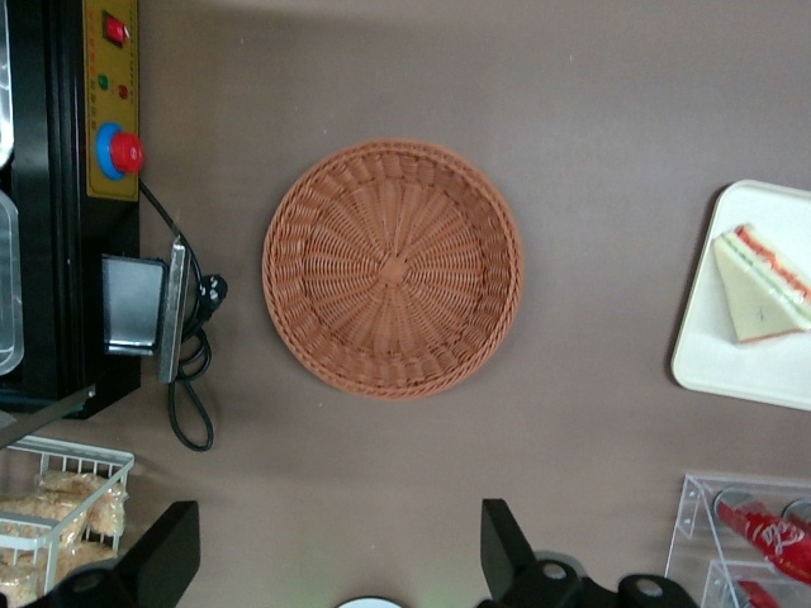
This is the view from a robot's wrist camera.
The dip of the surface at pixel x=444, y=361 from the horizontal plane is 48°.
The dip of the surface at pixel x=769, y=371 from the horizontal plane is 1°.
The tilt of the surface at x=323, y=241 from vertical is 87°.
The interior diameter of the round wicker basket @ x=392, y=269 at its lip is 0.272 m.
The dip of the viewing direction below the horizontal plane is 81°.
